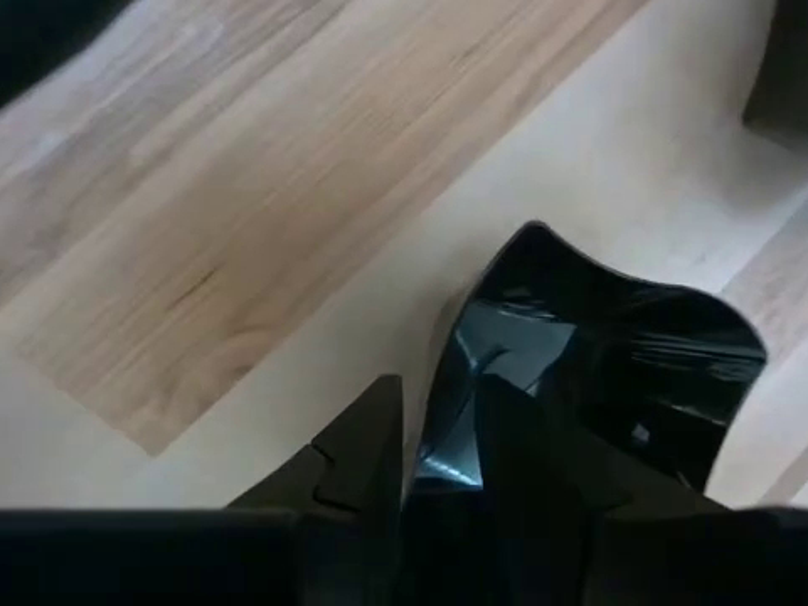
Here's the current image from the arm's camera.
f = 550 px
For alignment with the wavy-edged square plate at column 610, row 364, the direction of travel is right.
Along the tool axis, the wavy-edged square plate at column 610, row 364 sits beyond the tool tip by 1.5 inches.
